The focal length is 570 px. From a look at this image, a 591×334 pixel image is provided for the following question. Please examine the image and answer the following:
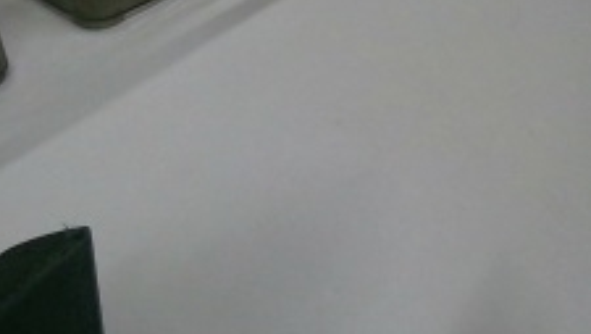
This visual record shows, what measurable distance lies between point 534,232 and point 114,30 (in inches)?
6.41

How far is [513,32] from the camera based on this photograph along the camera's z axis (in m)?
0.250

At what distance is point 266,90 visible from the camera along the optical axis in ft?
0.665

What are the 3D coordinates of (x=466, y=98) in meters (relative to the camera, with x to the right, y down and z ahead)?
(0.064, -0.025, 0.212)

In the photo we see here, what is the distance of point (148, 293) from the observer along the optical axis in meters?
0.141

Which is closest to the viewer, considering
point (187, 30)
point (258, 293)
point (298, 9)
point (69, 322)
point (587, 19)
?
point (69, 322)

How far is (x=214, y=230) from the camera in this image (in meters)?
0.157

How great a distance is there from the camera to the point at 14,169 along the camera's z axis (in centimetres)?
16.5

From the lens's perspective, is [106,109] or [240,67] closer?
[106,109]

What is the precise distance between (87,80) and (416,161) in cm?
11.2

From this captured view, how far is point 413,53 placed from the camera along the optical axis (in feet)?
0.752

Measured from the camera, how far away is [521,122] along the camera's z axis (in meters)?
0.205

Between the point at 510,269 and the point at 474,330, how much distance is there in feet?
0.081

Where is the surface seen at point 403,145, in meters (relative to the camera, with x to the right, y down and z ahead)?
(0.036, -0.007, 0.189)

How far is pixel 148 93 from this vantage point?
0.195 meters

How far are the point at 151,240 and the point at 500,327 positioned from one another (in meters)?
0.094

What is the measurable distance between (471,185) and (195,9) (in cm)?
13.0

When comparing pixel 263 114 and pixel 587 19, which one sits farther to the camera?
pixel 587 19

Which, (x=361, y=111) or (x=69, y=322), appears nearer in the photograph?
(x=69, y=322)

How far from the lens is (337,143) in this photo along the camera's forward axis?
0.612 ft

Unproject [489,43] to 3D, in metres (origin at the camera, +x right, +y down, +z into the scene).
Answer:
(0.083, -0.052, 0.242)

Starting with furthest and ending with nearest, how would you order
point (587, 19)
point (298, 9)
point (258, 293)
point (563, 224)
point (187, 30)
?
point (587, 19) → point (298, 9) → point (187, 30) → point (563, 224) → point (258, 293)
